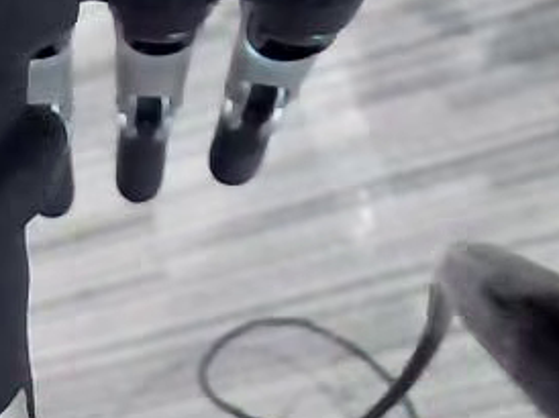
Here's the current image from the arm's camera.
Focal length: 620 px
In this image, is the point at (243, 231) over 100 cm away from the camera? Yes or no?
no
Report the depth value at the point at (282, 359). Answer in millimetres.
Depth: 606 mm.
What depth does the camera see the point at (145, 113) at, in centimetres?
About 17.3 cm.
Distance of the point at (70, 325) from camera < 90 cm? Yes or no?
yes
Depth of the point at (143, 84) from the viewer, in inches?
It's 6.4 in away.
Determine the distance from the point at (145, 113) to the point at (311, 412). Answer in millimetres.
I'd say 470 mm.
